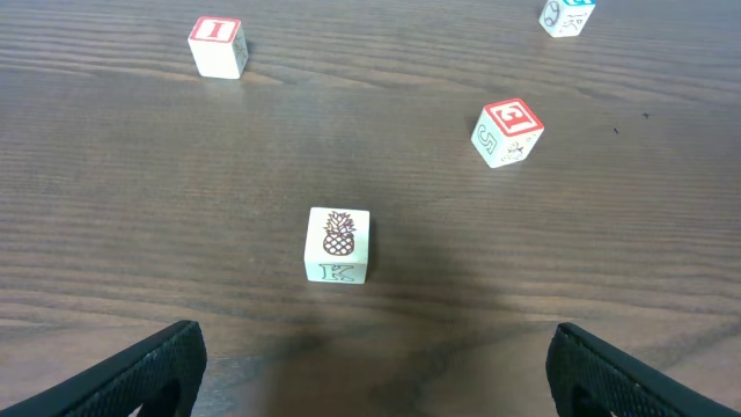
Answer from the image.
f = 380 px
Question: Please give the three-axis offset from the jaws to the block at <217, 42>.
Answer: To get to the block at <217, 42>: 0.108 meters to the left, 0.062 meters up and 0.212 meters forward.

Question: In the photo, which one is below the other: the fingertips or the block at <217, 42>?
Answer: The fingertips appear below the block at <217, 42> in the photo.

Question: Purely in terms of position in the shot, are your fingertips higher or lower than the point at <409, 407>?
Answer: The fingertips are higher in the shot.

